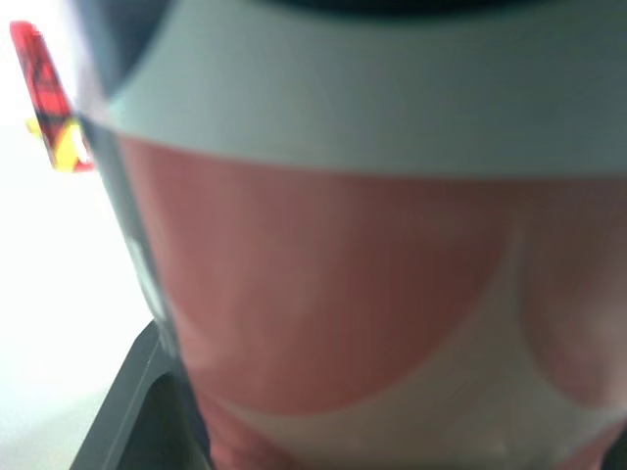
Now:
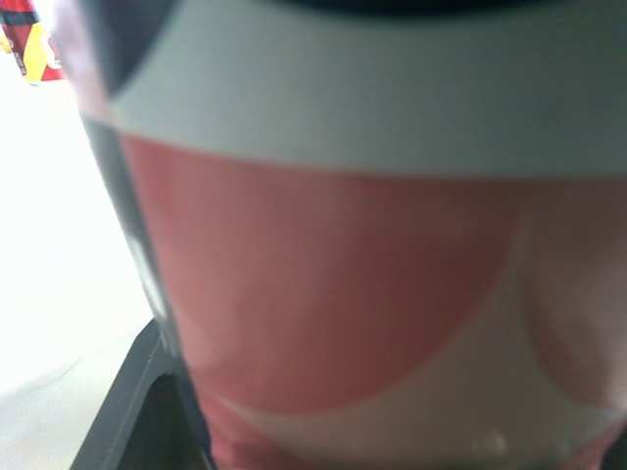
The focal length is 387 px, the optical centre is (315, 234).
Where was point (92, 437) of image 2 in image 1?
on the gripper
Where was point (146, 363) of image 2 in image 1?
on the gripper
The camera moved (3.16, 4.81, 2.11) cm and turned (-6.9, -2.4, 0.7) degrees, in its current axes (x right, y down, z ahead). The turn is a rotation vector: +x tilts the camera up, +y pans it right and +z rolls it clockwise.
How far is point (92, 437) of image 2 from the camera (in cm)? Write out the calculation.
In image 1: it moves with the camera, so can't triangulate
Depth: about 5.7 cm
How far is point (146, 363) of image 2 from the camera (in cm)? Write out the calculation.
In image 1: it moves with the camera, so can't triangulate
Depth: about 6.8 cm
